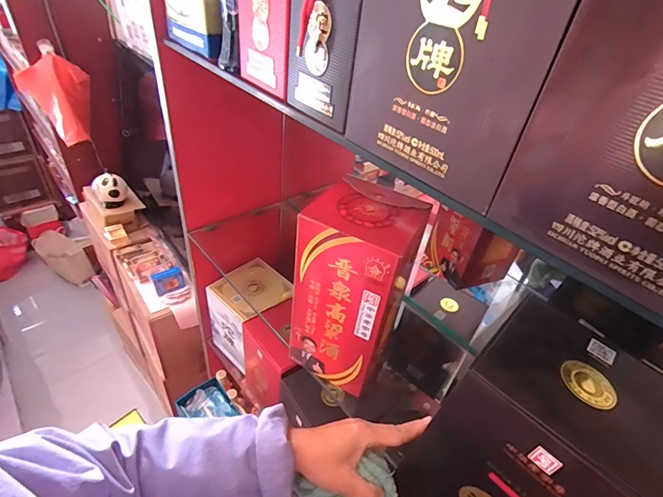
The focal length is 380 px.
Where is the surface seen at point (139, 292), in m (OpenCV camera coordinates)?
(-0.624, 0.143, 1.222)

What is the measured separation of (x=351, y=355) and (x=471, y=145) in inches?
13.33

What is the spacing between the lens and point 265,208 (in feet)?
2.940

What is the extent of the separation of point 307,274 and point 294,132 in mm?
522

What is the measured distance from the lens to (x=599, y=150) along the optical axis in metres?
0.201

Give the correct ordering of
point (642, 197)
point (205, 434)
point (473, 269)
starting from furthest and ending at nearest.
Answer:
1. point (473, 269)
2. point (205, 434)
3. point (642, 197)

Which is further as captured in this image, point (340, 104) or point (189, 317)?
point (189, 317)

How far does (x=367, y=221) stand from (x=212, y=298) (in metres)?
0.606

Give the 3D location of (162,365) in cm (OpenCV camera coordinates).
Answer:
(-59.5, 41.2, 132.5)

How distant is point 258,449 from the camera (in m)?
0.374

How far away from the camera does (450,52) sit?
0.245 metres

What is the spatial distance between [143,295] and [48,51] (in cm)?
96.4

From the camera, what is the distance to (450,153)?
270 millimetres

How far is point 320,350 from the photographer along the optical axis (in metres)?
0.536

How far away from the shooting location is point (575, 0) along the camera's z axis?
0.187 metres

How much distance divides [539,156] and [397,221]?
0.698 feet

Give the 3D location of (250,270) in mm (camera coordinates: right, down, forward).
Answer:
(-206, 56, 962)

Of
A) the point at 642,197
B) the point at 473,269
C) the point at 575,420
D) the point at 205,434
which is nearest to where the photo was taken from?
the point at 642,197

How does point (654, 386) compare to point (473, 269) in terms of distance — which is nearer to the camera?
point (654, 386)

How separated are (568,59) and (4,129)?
279.4 centimetres

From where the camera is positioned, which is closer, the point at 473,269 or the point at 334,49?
the point at 334,49

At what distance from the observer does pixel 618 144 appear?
0.636 ft

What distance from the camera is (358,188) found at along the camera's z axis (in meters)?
0.486
